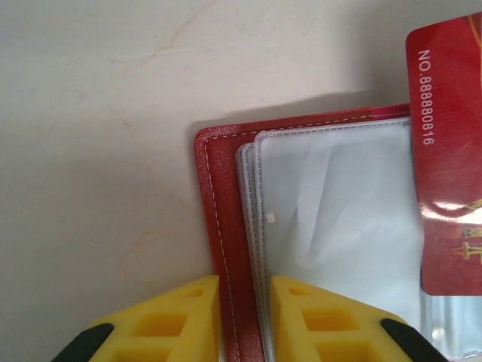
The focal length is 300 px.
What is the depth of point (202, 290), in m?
0.081
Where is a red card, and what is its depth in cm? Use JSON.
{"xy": [444, 50], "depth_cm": 7.8}
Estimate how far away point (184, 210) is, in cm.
9.0
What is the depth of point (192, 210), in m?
0.091
